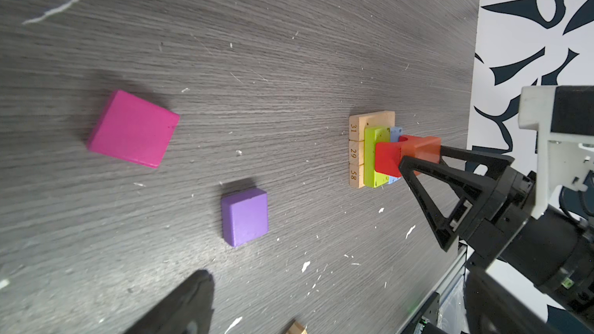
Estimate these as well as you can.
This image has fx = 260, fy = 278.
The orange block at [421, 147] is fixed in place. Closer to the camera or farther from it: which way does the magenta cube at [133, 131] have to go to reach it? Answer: Farther.
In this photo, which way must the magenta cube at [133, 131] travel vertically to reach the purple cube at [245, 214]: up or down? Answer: Down.
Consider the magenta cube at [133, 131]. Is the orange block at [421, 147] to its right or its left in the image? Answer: Right.
